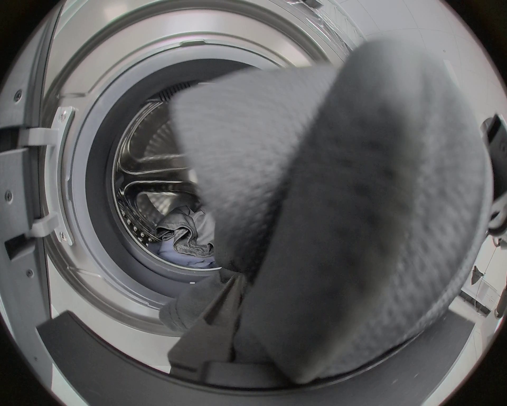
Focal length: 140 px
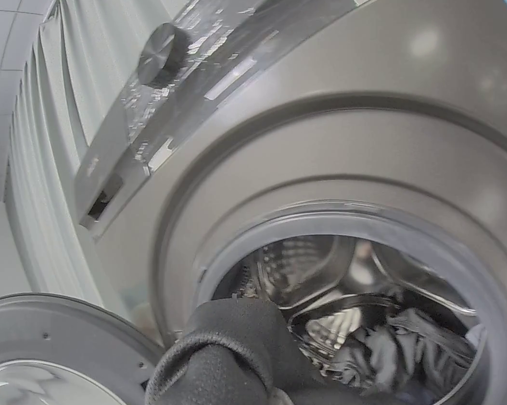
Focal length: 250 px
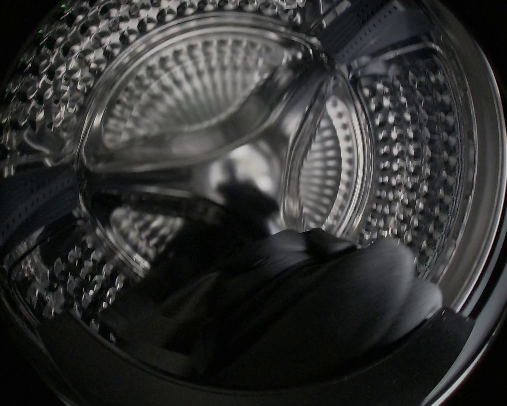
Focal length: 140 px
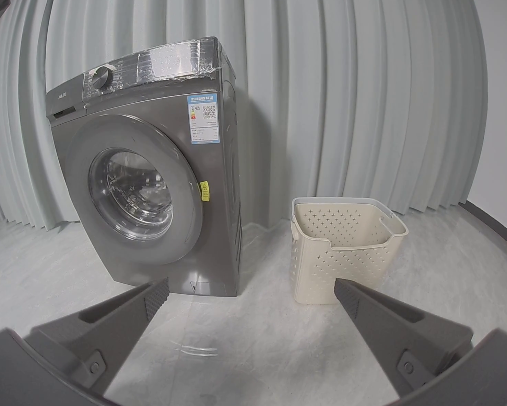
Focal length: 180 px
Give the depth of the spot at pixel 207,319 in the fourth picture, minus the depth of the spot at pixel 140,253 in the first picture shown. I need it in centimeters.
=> 43.6 cm
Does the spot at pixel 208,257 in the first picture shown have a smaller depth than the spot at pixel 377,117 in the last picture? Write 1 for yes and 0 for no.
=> 1
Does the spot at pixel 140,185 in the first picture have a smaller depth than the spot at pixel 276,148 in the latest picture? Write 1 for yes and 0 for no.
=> 1
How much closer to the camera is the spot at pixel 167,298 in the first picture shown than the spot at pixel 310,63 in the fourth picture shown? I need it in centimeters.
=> 56.8 cm
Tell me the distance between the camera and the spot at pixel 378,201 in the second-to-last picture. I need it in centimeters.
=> 20.9 cm
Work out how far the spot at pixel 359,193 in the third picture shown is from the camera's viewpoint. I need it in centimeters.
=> 24.6 cm
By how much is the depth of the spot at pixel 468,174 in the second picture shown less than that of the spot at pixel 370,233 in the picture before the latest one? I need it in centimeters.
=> 9.6 cm
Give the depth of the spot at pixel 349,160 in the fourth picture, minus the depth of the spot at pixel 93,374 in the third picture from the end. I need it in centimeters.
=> 73.2 cm
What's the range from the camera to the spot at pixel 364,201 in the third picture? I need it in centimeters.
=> 24.0 cm
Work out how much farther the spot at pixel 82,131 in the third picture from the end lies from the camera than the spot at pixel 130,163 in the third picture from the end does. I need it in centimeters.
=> 97.5 cm
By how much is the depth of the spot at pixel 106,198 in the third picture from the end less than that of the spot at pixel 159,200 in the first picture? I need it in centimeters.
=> 5.9 cm
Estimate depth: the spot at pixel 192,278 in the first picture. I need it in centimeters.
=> 20.3 cm
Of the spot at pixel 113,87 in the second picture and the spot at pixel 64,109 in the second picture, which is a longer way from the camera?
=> the spot at pixel 64,109 in the second picture
